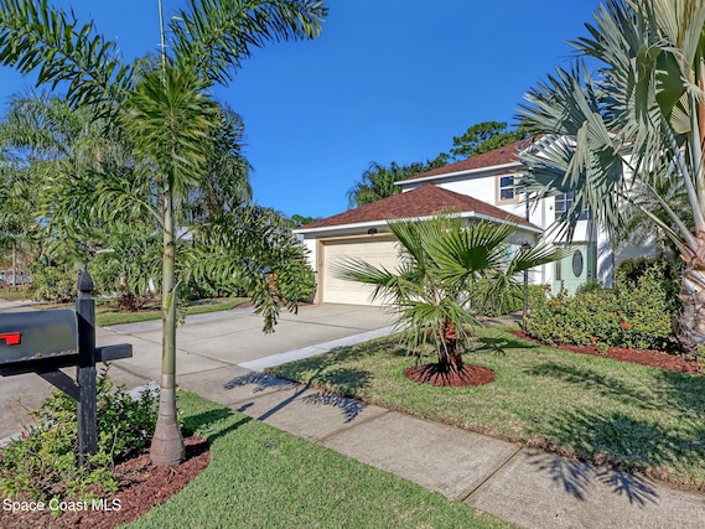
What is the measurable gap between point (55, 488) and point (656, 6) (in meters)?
8.30

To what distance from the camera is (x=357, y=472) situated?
125 inches

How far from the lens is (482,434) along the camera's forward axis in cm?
391

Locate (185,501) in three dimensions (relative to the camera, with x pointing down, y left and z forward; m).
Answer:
(1.59, 1.12, 2.78)

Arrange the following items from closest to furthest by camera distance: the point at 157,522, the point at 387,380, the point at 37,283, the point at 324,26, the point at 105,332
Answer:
the point at 157,522 → the point at 324,26 → the point at 387,380 → the point at 105,332 → the point at 37,283

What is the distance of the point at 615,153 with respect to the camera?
20.2 ft

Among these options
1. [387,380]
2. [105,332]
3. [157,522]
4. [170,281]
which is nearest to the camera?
[157,522]

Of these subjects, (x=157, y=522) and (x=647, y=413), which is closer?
(x=157, y=522)

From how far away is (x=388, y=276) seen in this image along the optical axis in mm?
5508

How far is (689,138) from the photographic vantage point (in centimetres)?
633

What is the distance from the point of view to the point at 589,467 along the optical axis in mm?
3248

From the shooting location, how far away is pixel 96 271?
13.7 m

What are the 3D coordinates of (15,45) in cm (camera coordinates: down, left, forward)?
(-163, 251, 309)

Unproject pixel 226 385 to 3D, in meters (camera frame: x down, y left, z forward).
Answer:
(1.65, 1.71, 5.64)

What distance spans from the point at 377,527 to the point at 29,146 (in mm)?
16439

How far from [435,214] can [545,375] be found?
2.66 m

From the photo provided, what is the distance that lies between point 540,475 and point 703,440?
5.39ft

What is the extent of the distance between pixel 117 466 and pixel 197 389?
233 cm

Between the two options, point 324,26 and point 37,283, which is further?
point 37,283

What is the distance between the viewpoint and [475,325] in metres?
4.91

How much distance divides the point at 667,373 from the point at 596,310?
1.88 meters

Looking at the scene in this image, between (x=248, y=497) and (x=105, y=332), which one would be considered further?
(x=105, y=332)

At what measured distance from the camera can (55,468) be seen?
2.95m
